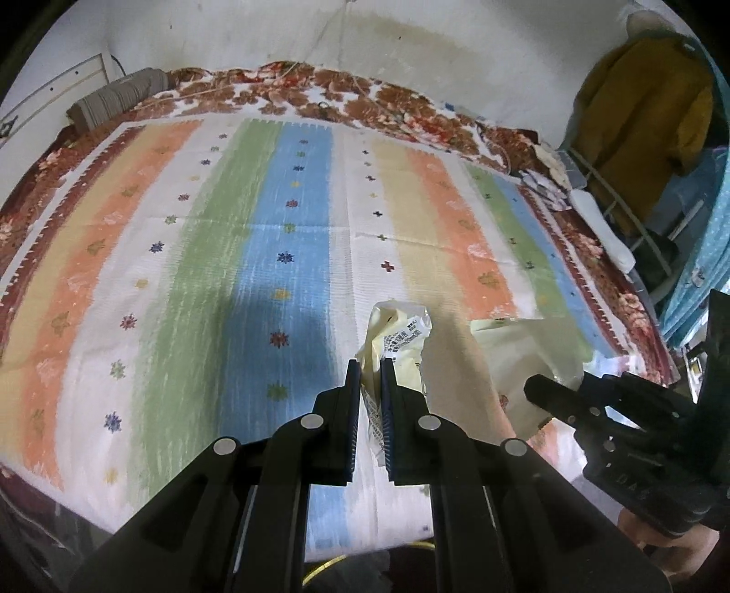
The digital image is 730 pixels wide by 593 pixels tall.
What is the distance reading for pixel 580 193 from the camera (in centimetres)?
86.5

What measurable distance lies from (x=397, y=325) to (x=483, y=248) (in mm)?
457

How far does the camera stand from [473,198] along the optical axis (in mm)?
618

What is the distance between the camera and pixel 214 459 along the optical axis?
0.06m

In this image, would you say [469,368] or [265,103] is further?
[265,103]

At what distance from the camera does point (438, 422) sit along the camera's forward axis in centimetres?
7.6

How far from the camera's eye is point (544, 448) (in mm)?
302

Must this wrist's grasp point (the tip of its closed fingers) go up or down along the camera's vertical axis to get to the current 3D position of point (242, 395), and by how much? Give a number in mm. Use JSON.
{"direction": "down", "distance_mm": 58}

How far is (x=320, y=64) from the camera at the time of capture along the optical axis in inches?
29.13

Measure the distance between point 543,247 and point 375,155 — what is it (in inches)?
18.69

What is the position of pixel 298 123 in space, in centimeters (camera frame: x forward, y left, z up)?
(59.3, 18.0, 45.3)

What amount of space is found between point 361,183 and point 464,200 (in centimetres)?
25.3

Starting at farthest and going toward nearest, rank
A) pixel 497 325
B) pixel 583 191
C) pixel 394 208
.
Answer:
1. pixel 583 191
2. pixel 394 208
3. pixel 497 325

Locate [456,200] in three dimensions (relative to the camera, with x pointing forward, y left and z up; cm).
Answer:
(58.3, -19.6, 23.0)

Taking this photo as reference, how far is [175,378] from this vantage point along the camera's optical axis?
230mm

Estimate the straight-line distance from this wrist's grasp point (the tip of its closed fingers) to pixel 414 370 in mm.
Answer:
22

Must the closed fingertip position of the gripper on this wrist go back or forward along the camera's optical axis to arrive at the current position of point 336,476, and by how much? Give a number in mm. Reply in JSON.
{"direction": "back", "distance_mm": 68}

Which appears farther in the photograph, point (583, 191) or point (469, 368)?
point (583, 191)

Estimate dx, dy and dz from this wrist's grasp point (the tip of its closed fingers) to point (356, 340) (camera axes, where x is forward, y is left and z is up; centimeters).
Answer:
(18.9, 1.4, -1.0)

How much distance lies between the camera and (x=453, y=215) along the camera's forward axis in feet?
1.76

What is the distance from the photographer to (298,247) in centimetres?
37.2

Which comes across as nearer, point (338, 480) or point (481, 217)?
point (338, 480)

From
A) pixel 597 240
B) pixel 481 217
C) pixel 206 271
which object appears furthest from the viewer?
pixel 597 240

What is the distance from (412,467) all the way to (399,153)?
0.71 m

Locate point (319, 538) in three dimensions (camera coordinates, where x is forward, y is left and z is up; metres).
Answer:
(0.189, 0.046, -0.221)

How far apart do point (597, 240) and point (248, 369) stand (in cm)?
111.4

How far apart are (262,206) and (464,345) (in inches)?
14.27
